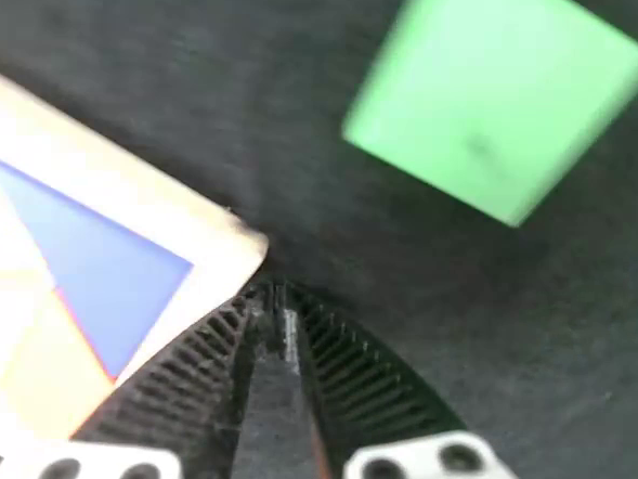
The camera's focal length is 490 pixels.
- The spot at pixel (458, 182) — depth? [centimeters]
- Looks like 9.5 cm.
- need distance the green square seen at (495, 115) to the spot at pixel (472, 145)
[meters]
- I'd say 0.006 m.
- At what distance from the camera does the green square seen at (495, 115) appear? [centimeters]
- The depth is 8.8 cm.
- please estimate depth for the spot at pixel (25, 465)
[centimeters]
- 7.3 cm from the camera.
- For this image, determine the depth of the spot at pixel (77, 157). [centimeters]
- Roughly 10.3 cm.
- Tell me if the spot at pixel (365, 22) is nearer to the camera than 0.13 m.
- yes
